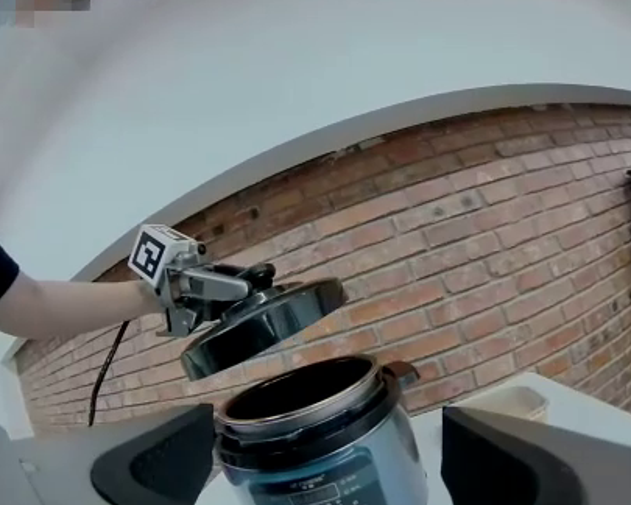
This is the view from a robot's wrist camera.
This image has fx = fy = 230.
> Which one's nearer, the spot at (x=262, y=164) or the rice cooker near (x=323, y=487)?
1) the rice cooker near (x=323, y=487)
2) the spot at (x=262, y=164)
1
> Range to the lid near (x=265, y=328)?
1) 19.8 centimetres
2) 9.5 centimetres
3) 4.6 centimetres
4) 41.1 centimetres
1
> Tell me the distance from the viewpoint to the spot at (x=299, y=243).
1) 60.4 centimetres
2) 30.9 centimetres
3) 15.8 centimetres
1
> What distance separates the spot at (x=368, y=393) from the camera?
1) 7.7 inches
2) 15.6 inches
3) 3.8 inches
1
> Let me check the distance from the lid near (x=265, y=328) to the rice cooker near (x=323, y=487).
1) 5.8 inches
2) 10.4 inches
1
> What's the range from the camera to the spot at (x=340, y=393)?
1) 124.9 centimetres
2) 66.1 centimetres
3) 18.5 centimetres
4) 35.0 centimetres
3
